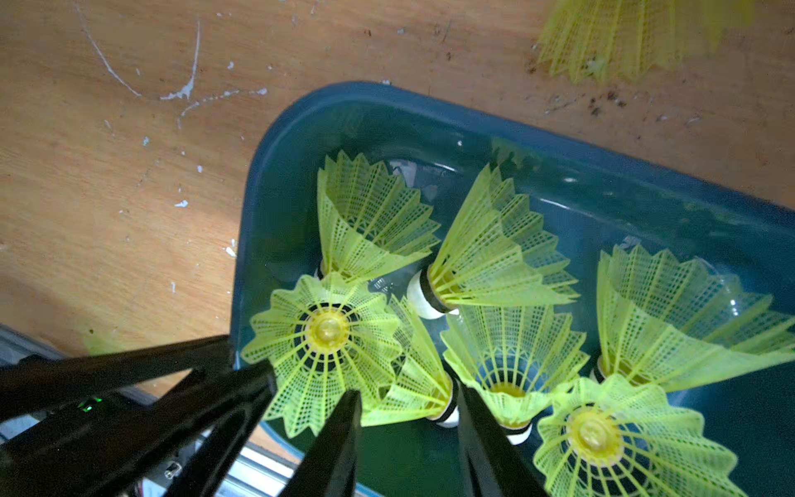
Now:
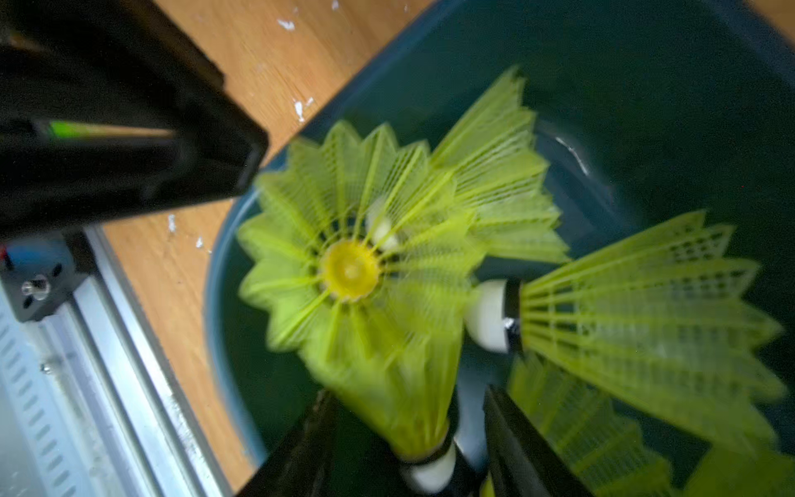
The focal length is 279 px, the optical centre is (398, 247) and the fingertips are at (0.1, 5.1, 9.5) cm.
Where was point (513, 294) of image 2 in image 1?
[424, 280]
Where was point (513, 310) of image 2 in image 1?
[429, 292]
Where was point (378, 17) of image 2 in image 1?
[234, 154]
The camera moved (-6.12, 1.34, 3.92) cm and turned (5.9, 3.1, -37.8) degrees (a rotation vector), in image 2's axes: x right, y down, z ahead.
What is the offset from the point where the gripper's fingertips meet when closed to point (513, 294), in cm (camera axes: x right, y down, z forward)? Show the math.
Same point in image 1: (424, 280)
Lens distortion: small
Corrected for the turn = (424, 280) rotated by (-5.9, -3.1, 37.8) degrees = (375, 312)
Parallax in x = 375 - 513 = -138 px
Pixels from centre = 375 - 398 = -23 px
Depth = (focal length × move right - pixels from centre × move ahead) / parallax = (279 × (-6.12) - (-23) × 3.92) / (-138) = (-1707.48 - (-90.16)) / (-138) = -1617.32 / (-138) = 11.7 cm
Right of the camera ≈ 4.8 cm
Down from the camera ≈ 1.8 cm
From the fingertips = (right, down, depth) - fingertips = (4.8, 1.8, 11.7) - (0.1, 5.1, 9.5) = (4.7, -3.3, 2.2) cm
If I closed now, would that point be between the fingertips? no
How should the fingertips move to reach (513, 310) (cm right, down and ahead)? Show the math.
Same point in image 1: (429, 292)
Lens distortion: small
Corrected for the turn = (429, 292) rotated by (-5.9, -3.1, 37.8) degrees = (371, 325)
Parallax in x = 371 - 513 = -142 px
Pixels from centre = 371 - 398 = -27 px
Depth = (focal length × move right - pixels from centre × move ahead) / parallax = (279 × (-6.12) - (-27) × 3.92) / (-142) = (-1707.48 - (-105.84)) / (-142) = -1601.64 / (-142) = 11.3 cm
Right of the camera ≈ 4.7 cm
Down from the camera ≈ 2.4 cm
From the fingertips = (right, down, depth) - fingertips = (4.7, 2.4, 11.3) - (0.1, 5.1, 9.5) = (4.6, -2.7, 1.8) cm
If I closed now, would that point be between the fingertips? no
